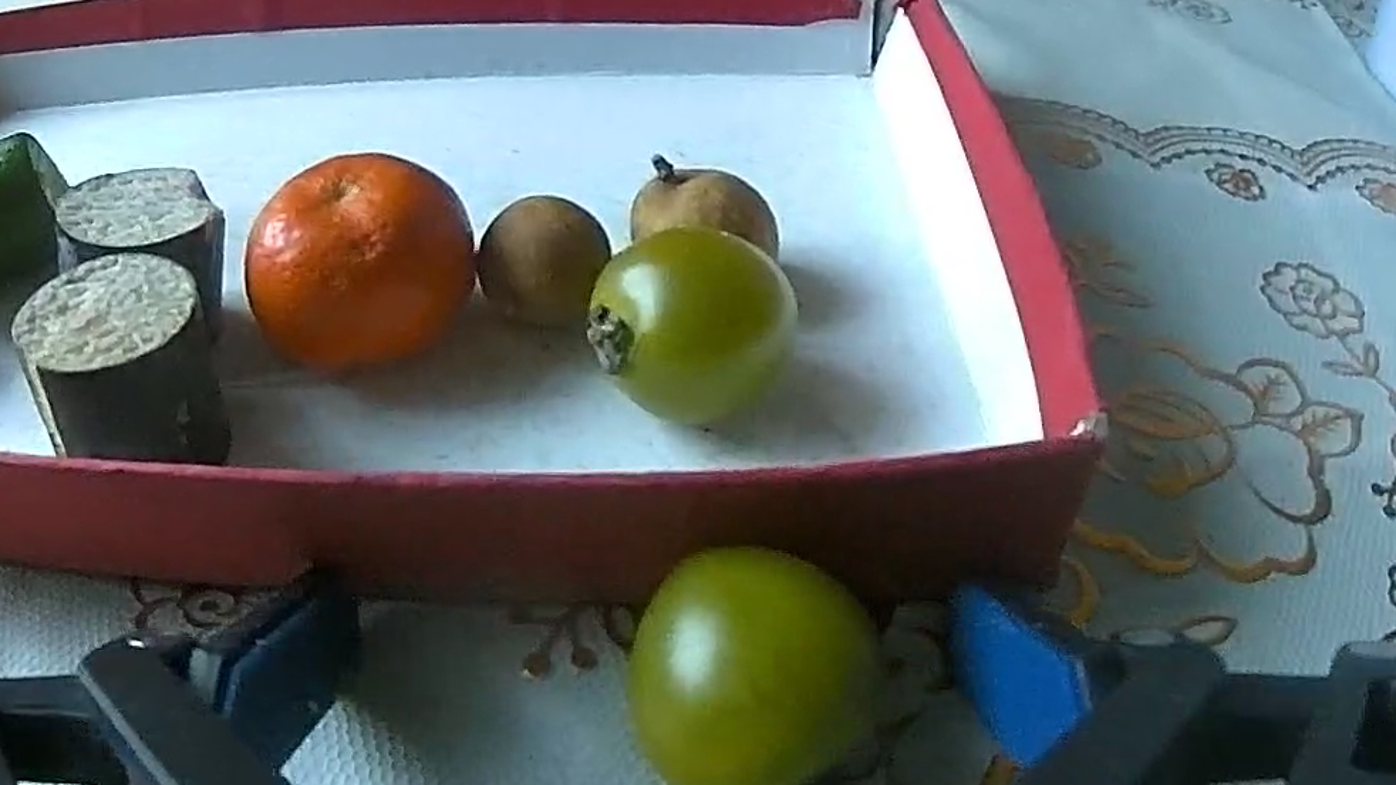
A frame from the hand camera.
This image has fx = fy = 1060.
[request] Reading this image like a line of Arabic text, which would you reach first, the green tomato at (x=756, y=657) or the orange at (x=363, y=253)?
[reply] the green tomato
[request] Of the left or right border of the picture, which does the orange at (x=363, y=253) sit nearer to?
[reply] left
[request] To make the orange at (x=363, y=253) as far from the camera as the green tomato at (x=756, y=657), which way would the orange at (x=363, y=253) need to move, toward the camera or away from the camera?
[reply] toward the camera
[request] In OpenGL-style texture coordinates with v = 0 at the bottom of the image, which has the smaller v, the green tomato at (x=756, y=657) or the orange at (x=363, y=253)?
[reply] the green tomato
